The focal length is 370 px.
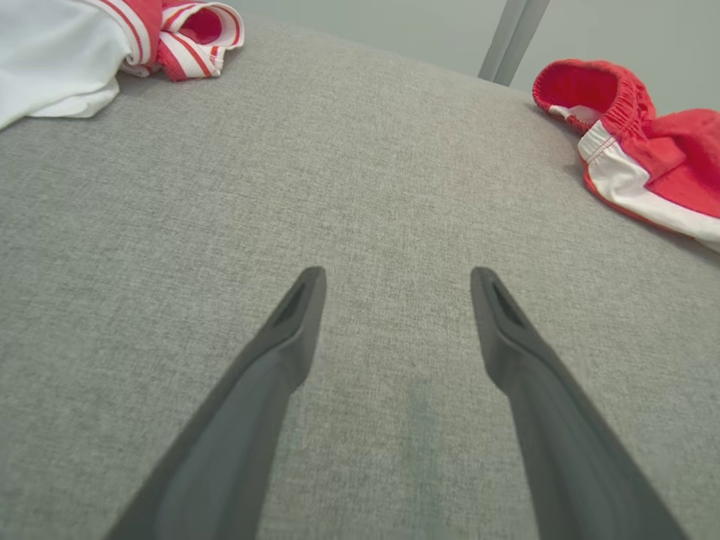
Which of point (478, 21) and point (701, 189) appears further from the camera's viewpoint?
point (478, 21)

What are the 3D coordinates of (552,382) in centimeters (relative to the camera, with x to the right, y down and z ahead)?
(3.7, 2.1, 6.7)

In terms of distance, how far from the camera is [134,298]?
14.2 centimetres

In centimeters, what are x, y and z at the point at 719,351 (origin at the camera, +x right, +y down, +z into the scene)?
(18.6, 4.3, 17.1)

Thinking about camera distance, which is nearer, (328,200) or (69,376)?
(69,376)

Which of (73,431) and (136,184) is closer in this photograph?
(73,431)

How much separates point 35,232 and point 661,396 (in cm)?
27.5

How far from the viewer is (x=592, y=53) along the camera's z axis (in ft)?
1.986

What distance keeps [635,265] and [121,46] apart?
1.021 ft

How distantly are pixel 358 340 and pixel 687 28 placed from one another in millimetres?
830

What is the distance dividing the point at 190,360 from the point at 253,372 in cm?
7.3

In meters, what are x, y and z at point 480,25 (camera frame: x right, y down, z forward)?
(0.210, -0.429, 0.602)

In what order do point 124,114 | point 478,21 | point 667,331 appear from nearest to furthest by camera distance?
point 667,331 < point 124,114 < point 478,21

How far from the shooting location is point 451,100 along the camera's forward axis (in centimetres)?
29.3

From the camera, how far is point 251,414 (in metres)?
0.068

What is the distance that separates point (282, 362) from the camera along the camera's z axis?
3.07 inches

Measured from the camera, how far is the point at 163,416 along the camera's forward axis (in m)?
0.123

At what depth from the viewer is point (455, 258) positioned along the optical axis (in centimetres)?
17.8

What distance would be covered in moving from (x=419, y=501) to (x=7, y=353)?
14.5 centimetres

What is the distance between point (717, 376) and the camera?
16.2cm

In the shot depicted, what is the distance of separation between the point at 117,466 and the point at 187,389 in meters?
0.028

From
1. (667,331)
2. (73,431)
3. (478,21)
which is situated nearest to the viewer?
(73,431)

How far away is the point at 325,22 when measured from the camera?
2.065 ft
